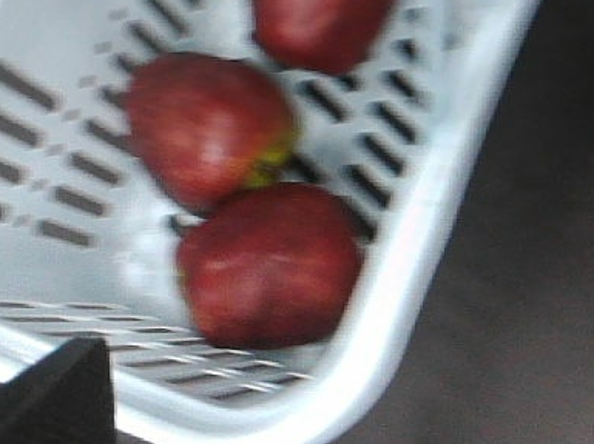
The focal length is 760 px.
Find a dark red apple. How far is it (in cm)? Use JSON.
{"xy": [269, 269], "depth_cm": 30.7}
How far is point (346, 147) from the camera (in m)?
0.380
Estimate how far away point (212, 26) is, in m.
0.386
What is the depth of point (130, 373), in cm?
25.1
